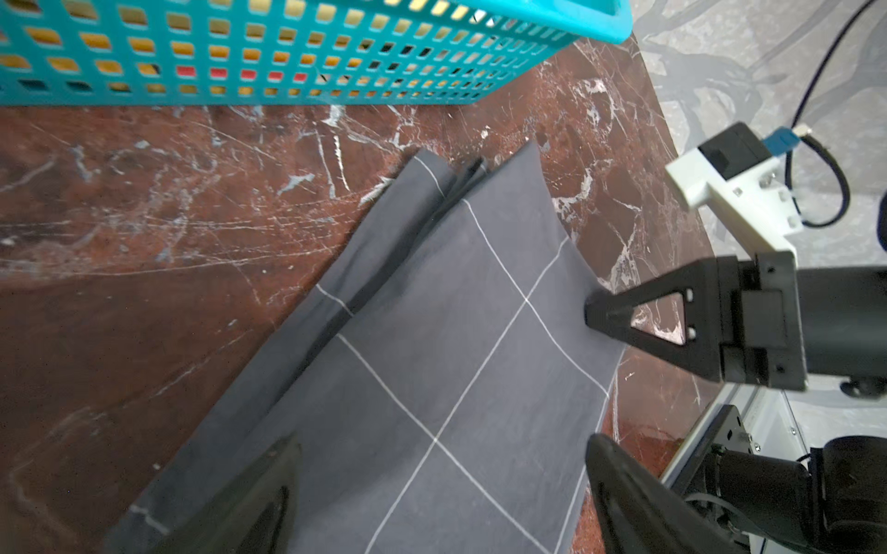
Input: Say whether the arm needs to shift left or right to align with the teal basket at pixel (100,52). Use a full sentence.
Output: In the photo, the teal basket at pixel (100,52) is found to the left of the gripper.
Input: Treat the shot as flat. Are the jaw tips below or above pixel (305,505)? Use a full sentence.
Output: In the shot, the jaw tips are above pixel (305,505).
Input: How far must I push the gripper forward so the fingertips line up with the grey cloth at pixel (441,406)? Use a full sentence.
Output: The grey cloth at pixel (441,406) lies ahead of the gripper tips, along the gripper axis, by 5.9 cm.
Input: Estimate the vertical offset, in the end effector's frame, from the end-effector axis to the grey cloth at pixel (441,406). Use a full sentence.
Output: In the end effector's frame, the vertical correction needed to align with the grey cloth at pixel (441,406) is 5.0 cm down.
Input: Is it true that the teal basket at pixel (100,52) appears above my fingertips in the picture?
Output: Yes.
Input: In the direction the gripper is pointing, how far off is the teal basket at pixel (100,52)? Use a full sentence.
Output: The teal basket at pixel (100,52) lies ahead of the gripper tips, along the gripper axis, by 5.7 cm.
